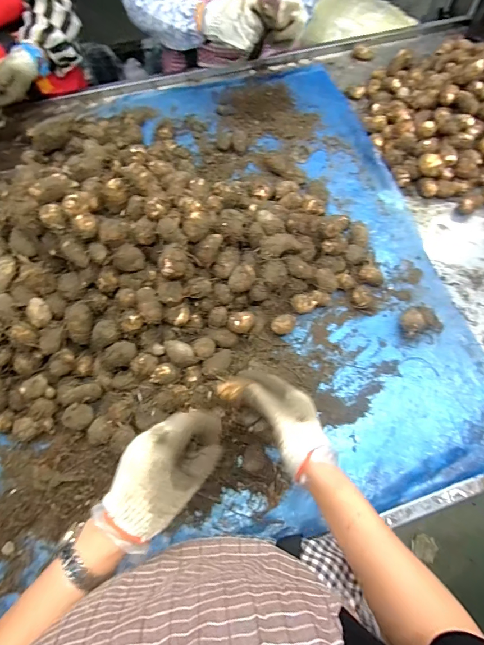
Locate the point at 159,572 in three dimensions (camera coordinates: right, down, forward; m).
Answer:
(-0.075, 0.228, 0.317)

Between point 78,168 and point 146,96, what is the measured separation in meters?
0.467

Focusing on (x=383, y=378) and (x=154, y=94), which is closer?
(x=383, y=378)

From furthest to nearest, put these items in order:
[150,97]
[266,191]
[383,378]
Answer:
[150,97] → [266,191] → [383,378]

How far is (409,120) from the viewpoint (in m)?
0.754

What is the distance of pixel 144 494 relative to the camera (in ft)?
1.065

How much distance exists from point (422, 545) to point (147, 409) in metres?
1.125

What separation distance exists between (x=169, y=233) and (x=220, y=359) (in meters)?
0.212

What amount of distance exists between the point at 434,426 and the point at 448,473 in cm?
6.9

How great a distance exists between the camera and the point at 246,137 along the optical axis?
0.791 meters

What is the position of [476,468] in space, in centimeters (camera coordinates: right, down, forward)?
(34.8, 21.5, 51.4)

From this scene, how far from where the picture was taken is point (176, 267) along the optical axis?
0.502 m

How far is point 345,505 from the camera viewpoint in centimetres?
37.7

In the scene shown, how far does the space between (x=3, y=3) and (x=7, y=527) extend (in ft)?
3.126

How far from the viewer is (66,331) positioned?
0.548 m

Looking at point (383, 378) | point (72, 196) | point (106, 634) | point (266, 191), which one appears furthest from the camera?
point (266, 191)

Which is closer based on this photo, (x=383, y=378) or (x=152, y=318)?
(x=152, y=318)

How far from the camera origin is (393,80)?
2.721 feet

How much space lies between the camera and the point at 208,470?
0.359m

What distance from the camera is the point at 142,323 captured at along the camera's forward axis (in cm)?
55.1

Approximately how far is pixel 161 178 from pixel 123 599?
58.6cm

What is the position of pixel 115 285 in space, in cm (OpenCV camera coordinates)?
(-19.8, -5.8, 54.8)

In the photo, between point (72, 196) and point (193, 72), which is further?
point (193, 72)
